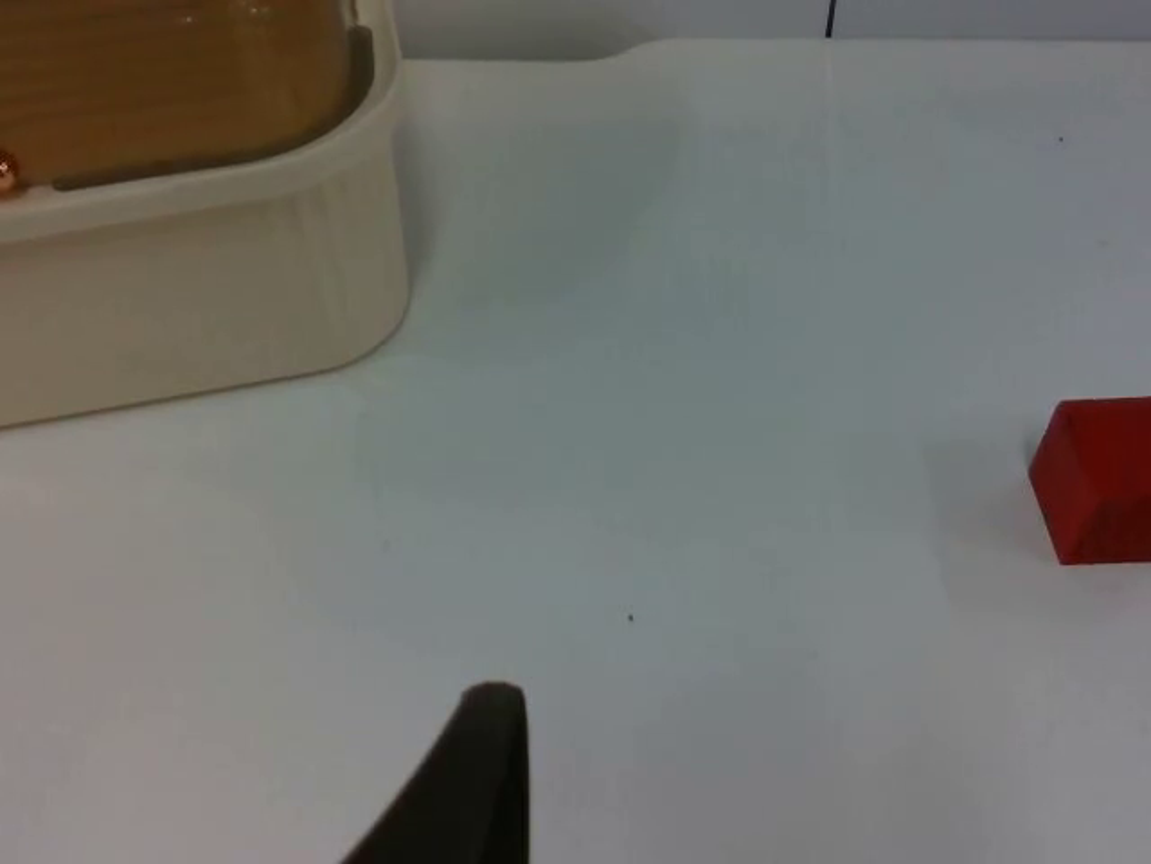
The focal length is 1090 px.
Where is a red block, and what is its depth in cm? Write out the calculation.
Location: (1097, 479)
Endpoints: (1089, 400), (1089, 564)
Size in pixels = 564 − 400 = 164 px
True size ≈ 6.7 cm
Distance from the camera = focal length × true size / size in pixels = 1090 × 6.7 / 164 = 44.5 cm
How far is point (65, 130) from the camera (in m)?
0.422
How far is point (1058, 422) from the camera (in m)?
0.460
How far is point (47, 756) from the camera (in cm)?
42.0
